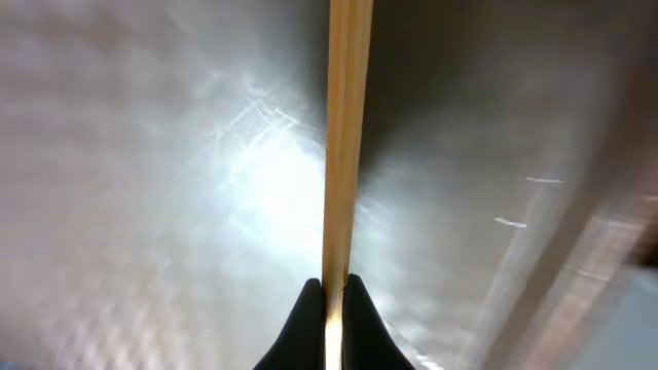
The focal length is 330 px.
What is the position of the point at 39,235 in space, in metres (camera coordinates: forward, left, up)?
(0.146, 0.126, -0.023)

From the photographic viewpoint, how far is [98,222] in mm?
139

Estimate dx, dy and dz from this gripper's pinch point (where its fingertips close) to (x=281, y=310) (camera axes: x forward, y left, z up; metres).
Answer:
(0.059, 0.020, -0.024)

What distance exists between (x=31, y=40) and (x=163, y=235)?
0.079 metres

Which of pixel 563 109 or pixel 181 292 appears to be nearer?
pixel 563 109

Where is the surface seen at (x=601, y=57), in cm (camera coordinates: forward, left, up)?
(9.2, -7.7, 3.5)

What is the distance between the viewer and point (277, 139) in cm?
11.3

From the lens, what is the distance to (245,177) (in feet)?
0.396

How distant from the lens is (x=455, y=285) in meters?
0.137

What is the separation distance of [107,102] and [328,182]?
0.080 m

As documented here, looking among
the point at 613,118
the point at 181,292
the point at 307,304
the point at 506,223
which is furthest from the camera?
the point at 181,292

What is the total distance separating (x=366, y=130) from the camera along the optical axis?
0.109m

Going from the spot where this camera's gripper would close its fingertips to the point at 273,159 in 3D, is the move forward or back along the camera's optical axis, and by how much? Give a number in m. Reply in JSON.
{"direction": "forward", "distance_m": 0.021}

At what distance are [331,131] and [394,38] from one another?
33 mm

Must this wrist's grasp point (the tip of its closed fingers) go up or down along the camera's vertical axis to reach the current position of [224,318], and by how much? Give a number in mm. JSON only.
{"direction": "down", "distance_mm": 30}

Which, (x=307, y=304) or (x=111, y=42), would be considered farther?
(x=111, y=42)

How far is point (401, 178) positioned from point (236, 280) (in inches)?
3.34

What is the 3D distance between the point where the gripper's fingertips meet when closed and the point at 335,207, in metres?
0.037

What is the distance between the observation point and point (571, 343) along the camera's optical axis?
0.473ft

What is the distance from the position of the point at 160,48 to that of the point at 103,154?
0.159 feet

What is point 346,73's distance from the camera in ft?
0.331

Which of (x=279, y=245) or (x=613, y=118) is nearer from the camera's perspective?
(x=613, y=118)

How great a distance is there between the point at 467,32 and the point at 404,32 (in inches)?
0.68

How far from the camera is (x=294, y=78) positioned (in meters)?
0.103

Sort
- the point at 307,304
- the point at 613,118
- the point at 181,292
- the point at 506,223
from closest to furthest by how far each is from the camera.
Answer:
the point at 307,304 → the point at 613,118 → the point at 506,223 → the point at 181,292

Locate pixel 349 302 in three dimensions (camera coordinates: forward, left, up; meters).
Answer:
(0.077, -0.005, -0.028)

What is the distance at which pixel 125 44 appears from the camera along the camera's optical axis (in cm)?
10.2
